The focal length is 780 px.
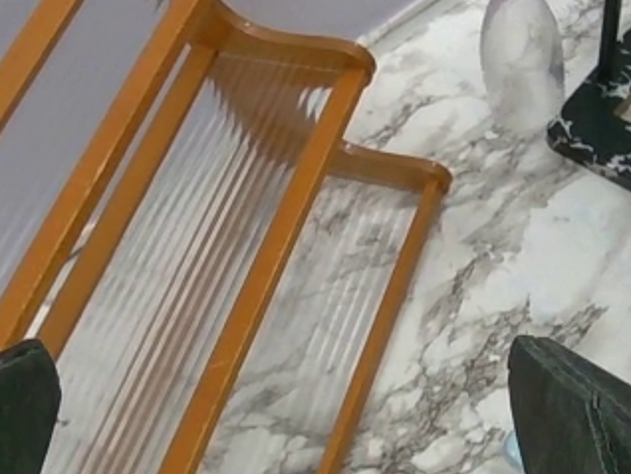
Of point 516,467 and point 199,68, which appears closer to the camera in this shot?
point 516,467

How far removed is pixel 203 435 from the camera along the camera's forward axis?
0.463 m

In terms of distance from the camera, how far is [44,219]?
1.339 ft

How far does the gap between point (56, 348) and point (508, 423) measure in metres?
0.320

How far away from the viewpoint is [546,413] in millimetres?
127

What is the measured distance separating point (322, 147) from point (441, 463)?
0.242m

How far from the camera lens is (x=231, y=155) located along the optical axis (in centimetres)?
68.8

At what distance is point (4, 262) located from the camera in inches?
15.91

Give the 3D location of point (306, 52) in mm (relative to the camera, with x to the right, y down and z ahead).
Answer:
(-6, -131, 558)

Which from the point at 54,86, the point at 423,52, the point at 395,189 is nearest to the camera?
the point at 54,86

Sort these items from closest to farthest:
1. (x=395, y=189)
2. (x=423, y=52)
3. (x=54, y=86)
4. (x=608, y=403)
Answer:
(x=608, y=403), (x=54, y=86), (x=395, y=189), (x=423, y=52)

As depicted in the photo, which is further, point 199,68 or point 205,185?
point 205,185

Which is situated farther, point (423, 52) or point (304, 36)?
point (423, 52)

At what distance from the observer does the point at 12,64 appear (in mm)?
437

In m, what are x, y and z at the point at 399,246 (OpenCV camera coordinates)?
(0.070, 0.008, 0.651)

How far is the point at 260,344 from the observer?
64.3 cm

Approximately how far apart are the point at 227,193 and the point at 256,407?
7.55 inches

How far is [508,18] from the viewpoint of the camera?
1.616 feet

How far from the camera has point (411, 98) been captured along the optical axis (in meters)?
0.725

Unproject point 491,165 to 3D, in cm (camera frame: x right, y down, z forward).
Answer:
(15.0, -6.1, 66.7)

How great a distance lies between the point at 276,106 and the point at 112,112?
234 millimetres

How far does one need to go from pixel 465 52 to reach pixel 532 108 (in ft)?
0.579
